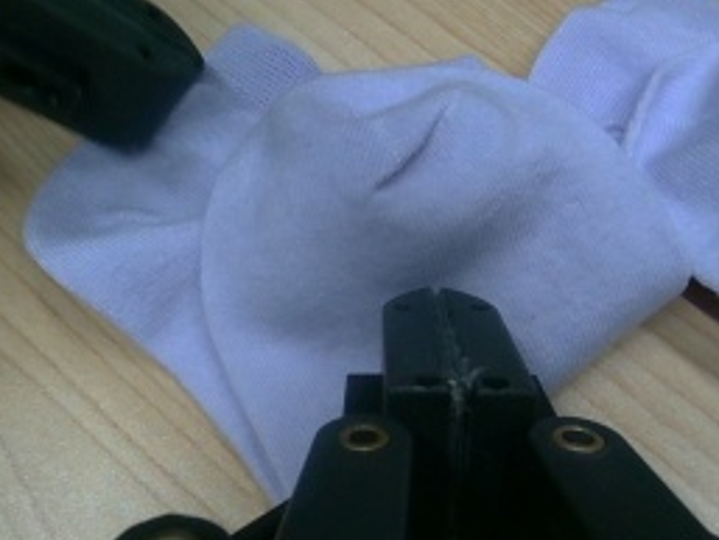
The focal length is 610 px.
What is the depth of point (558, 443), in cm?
7.0
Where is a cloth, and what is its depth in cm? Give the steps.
Position in the image: (331, 191)
Edge pixels: (177, 376), (545, 93)
Size in pixels = sqrt((545 - 177)^2 + (376 - 93)^2) = 464 px
Actual size: about 8.0 cm
Depth = focal length * actual size / size in pixels = 610 * 8.0 / 464 = 10.5 cm
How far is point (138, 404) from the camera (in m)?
0.111
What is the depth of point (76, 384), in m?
0.113
